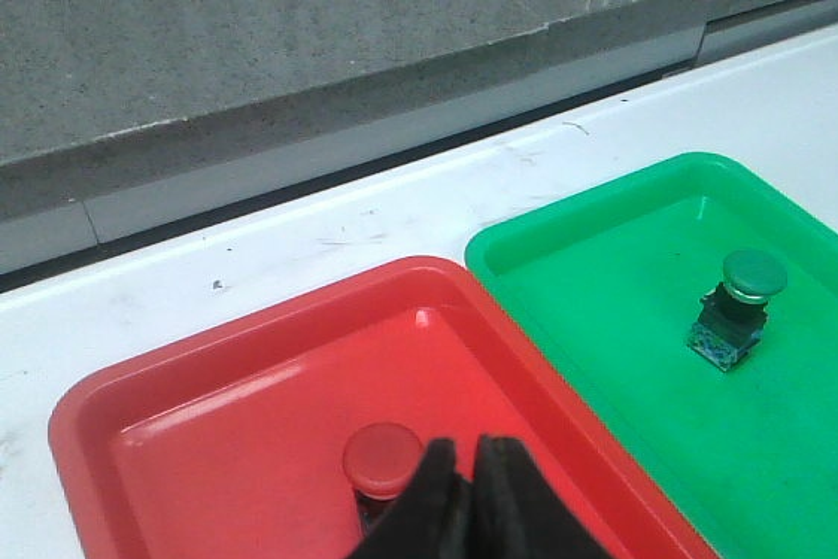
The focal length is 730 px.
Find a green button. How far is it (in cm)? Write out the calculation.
Pixel: (753, 275)
Edge pixels: (723, 275), (786, 275)
Span in pixels = 786 - 723 = 63 px
Actual span: about 3.6 cm
Distance = focal length * actual span / span in pixels = 730 * 3.6 / 63 = 41.7 cm
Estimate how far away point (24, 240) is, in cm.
48.1
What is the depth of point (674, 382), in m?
0.469
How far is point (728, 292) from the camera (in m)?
0.445
